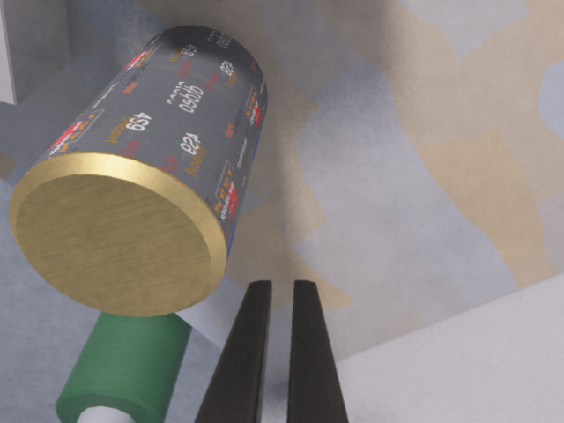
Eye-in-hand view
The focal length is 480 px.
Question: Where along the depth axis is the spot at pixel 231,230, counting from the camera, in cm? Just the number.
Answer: 15.7

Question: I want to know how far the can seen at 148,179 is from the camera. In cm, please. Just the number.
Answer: 13.4

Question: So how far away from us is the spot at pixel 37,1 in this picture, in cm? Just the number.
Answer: 20.2

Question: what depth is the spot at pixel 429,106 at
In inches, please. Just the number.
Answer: 9.4

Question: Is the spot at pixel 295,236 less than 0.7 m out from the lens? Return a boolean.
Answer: true

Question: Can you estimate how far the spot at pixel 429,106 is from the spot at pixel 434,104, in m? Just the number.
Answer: 0.003

